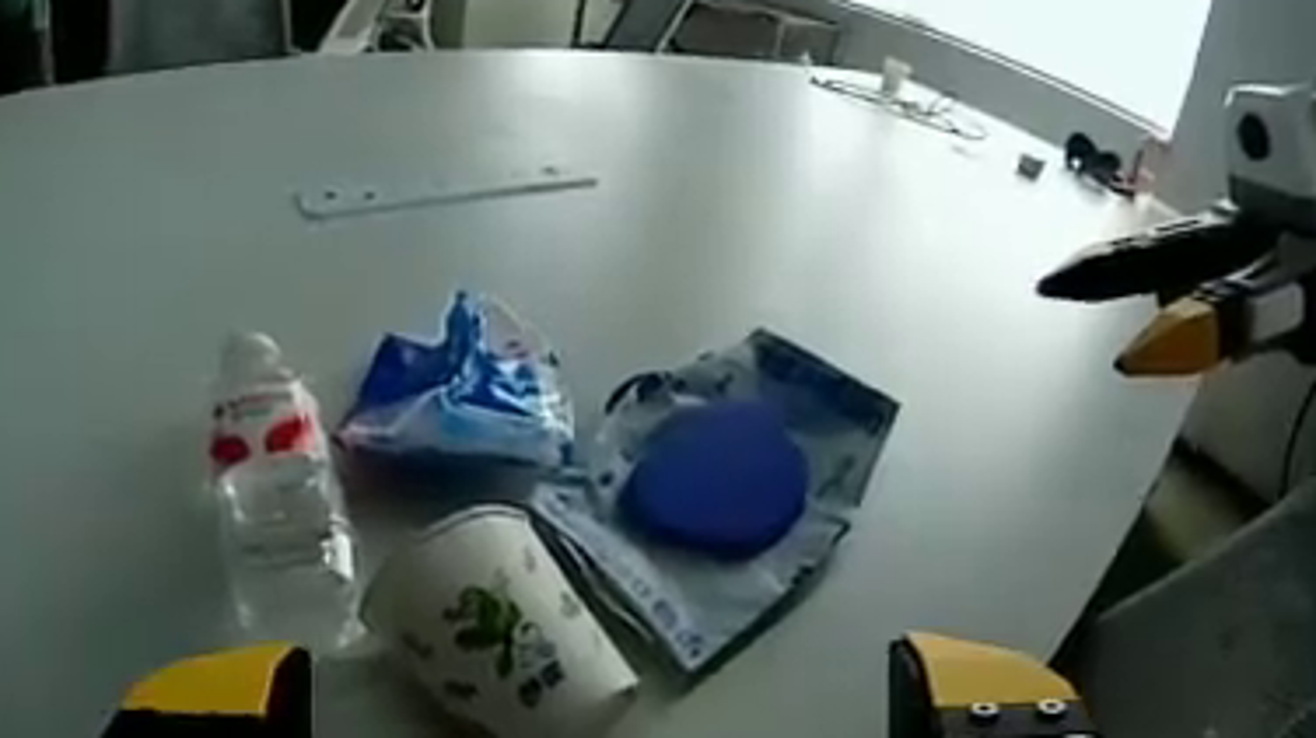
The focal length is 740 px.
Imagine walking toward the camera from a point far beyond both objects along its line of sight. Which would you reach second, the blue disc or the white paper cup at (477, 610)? The white paper cup
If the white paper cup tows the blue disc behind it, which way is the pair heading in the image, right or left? Left
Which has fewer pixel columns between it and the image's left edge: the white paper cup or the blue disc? The white paper cup
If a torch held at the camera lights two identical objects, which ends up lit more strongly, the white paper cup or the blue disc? The white paper cup
